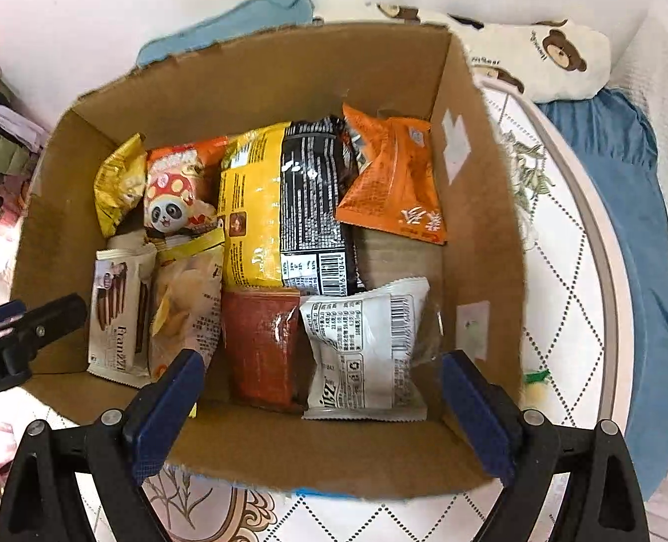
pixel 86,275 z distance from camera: 22.3 cm
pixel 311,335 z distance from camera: 18.4 cm
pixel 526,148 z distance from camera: 25.0 cm
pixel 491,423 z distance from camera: 7.0 cm
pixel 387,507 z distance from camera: 18.2 cm
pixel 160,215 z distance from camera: 20.7 cm
